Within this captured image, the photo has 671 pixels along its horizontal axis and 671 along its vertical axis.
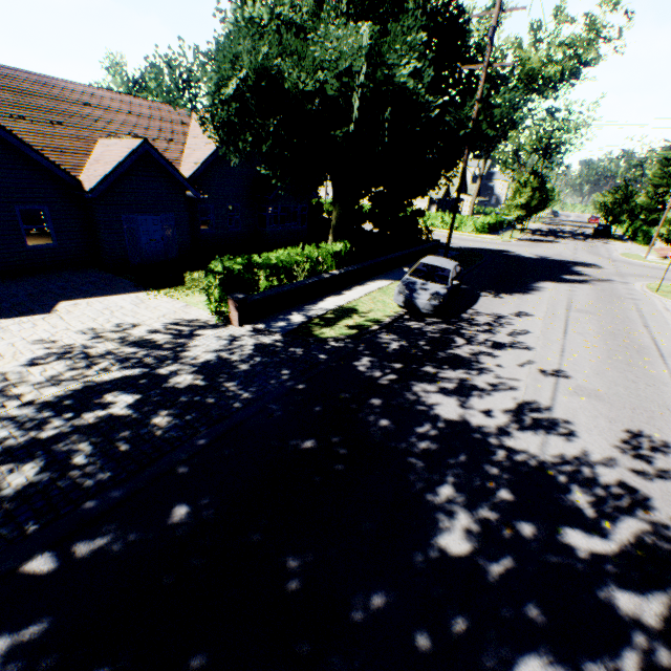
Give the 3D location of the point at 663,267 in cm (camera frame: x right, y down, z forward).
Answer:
(2638, -545, 2702)

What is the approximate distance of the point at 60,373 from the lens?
746cm

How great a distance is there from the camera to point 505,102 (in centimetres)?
1383

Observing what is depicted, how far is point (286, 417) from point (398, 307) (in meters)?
7.66

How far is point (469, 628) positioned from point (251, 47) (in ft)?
49.8

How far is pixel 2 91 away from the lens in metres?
14.1

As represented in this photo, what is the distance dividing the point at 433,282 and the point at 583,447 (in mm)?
7661

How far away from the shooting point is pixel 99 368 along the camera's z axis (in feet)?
25.5

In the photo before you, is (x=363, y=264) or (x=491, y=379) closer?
(x=491, y=379)

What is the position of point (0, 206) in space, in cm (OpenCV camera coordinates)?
(-1242, -480, 1244)

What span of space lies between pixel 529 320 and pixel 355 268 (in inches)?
295

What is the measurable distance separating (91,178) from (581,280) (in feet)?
85.0

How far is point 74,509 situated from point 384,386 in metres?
5.91

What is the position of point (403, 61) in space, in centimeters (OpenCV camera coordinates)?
(247, -1000, 1223)

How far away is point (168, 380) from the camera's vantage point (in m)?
7.45

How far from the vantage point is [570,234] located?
1876 inches

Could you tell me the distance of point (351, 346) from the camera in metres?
9.75

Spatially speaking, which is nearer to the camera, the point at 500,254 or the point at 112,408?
the point at 112,408

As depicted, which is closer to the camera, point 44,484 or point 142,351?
point 44,484

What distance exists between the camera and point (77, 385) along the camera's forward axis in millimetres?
7117

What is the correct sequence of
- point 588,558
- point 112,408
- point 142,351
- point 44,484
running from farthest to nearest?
point 142,351
point 112,408
point 44,484
point 588,558

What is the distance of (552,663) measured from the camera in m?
3.46

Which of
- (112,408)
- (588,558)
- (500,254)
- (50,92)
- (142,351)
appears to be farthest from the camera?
(500,254)
